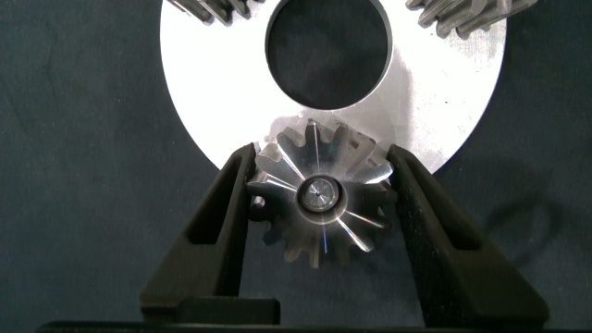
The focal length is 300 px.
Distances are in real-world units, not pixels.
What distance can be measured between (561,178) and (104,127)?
0.645ft

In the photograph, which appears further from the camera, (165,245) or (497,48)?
(165,245)

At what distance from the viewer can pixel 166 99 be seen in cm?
12.5

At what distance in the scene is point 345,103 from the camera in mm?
122

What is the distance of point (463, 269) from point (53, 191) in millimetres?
166

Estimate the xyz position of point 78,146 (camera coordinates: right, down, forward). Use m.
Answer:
(-0.096, -0.009, 0.131)

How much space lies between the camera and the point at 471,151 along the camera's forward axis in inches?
4.94

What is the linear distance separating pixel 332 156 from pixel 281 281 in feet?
0.243

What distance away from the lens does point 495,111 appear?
0.121m

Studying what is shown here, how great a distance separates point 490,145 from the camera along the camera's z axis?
12.4 cm

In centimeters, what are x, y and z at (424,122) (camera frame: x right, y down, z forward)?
(5.1, -1.7, 11.9)

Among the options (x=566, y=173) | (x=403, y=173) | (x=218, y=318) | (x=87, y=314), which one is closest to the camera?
(x=218, y=318)

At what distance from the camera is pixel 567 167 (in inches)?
4.91

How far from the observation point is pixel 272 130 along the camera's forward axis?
0.123 m

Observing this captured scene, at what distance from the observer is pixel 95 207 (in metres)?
0.137

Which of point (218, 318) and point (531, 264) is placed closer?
point (218, 318)

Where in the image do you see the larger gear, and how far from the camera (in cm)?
(318,205), 10.2 cm

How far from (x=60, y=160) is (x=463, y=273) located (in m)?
0.160

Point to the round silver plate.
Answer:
(193, 83)
